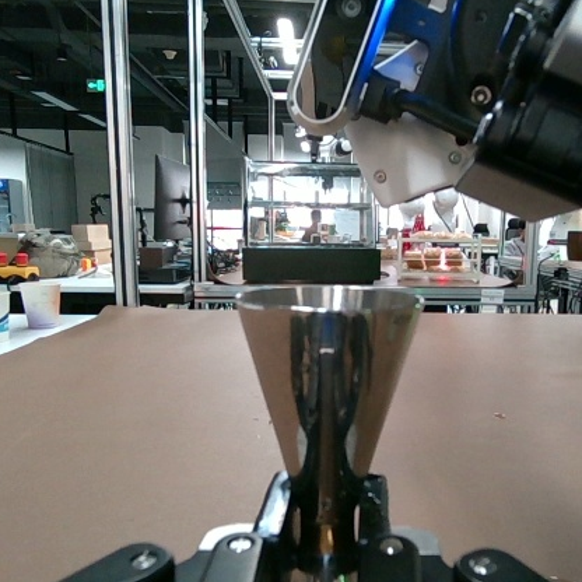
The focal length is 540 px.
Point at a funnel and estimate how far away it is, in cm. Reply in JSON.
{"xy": [328, 344], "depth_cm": 11.6}
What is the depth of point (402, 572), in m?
0.108
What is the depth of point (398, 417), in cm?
56.7
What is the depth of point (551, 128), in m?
0.186
